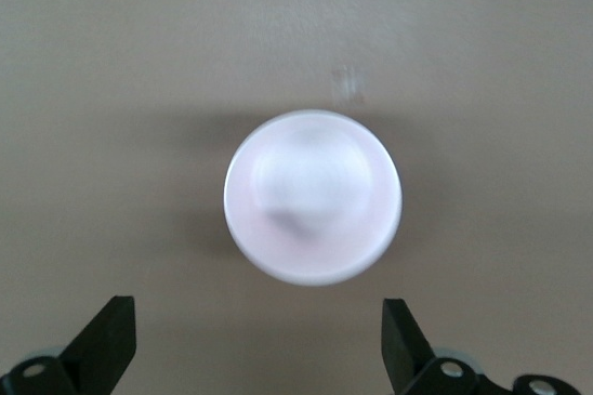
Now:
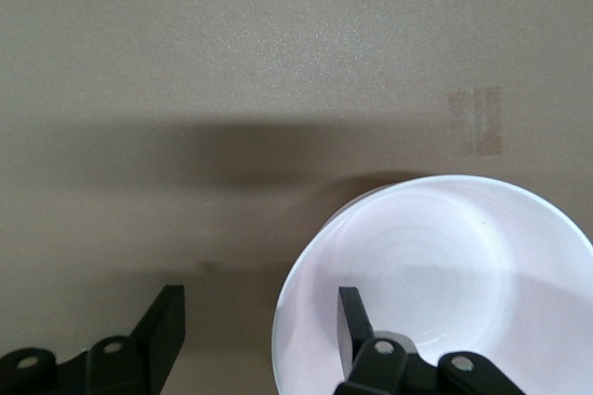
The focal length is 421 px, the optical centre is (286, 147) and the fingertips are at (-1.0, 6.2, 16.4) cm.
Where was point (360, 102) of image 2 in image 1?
[281, 75]
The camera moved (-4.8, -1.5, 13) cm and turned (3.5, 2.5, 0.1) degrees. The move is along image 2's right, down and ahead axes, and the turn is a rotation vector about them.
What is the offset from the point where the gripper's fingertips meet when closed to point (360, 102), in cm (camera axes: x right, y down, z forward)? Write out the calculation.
In image 1: (281, 75)
Lens distortion: small
Without the rotation = (281, 75) rotated by (-3.5, -2.5, -0.1) degrees = (263, 101)
Parallax in x = 263 − 360 = -97 px
Pixels from centre = 263 − 286 = -23 px
Depth = (focal length × move right − pixels from centre × move ahead) / parallax = (421 × (-4.8) − (-23) × 13) / (-97) = (-2020.8 − (-299)) / (-97) = -1721.8 / (-97) = 17.8 cm
Right of the camera = (x − centre x) × depth / focal length = (360 − 286) × 17.8 / 421 = 3.1 cm
Down from the camera = (y − centre y) × depth / focal length = (102 − 147) × 17.8 / 421 = -1.9 cm
From the fingertips = (right, down, depth) − fingertips = (3.1, -1.9, 17.8) − (-1.0, 6.2, 16.4) = (4.1, -8.1, 1.4) cm
If I closed now, would that point be between the fingertips? no
